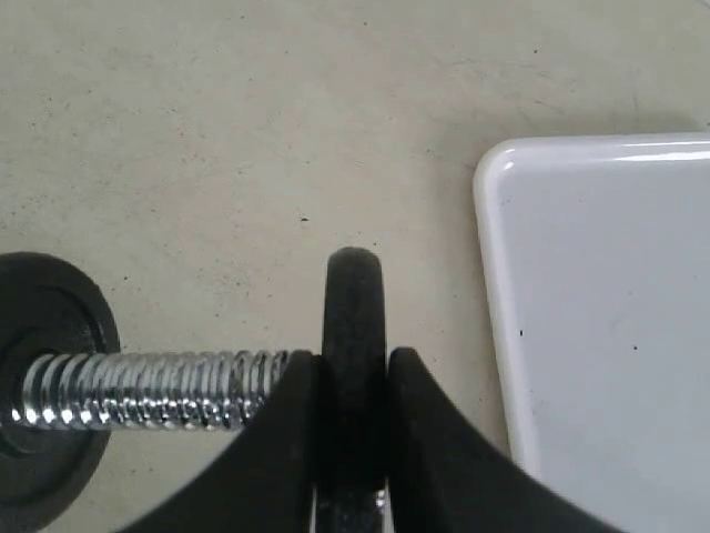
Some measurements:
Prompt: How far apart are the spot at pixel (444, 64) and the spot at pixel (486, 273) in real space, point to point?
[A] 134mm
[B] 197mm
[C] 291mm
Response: A

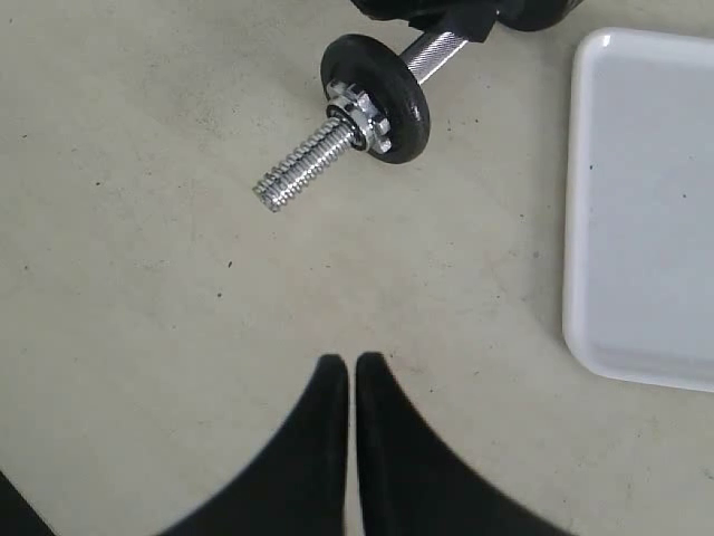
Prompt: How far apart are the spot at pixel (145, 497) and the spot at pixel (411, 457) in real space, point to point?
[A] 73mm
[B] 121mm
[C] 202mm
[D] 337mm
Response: D

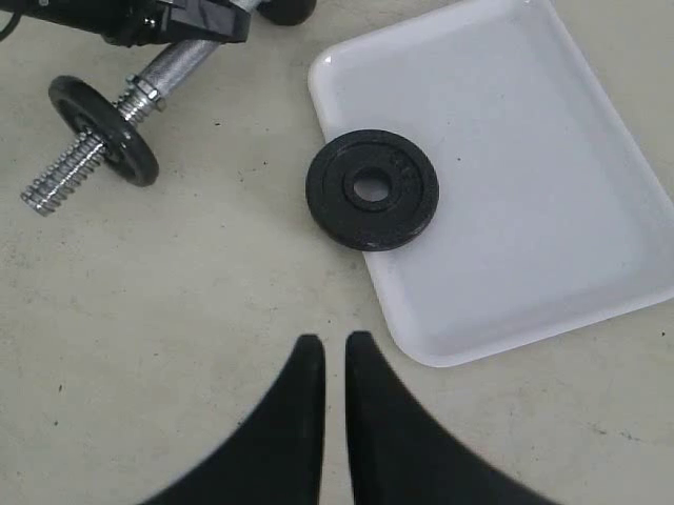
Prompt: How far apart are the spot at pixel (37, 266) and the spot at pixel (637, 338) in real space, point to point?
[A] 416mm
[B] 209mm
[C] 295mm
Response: A

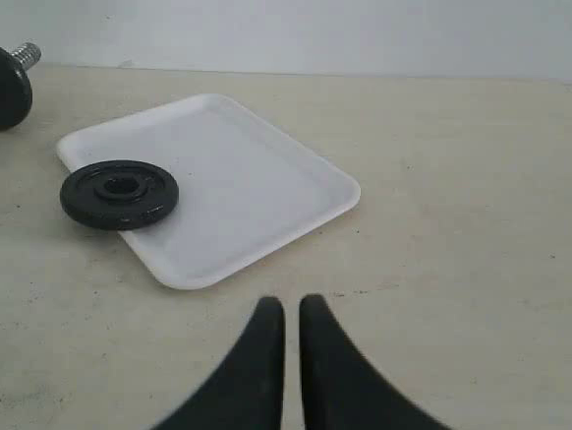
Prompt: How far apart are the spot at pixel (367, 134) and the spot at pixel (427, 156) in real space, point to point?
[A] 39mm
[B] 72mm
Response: B

